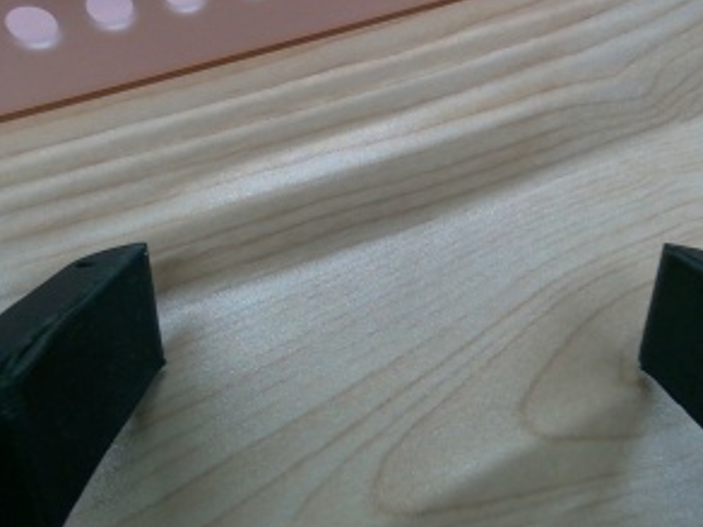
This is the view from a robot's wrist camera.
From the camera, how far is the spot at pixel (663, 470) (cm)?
roughly 9.2 centimetres

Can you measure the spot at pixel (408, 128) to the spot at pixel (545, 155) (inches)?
roughly 1.3 inches

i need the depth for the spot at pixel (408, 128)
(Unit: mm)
roughly 121 millimetres

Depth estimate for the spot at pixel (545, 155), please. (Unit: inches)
roughly 4.7 inches

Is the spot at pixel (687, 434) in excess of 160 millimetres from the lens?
no

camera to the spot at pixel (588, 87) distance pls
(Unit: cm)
roughly 12.8 centimetres

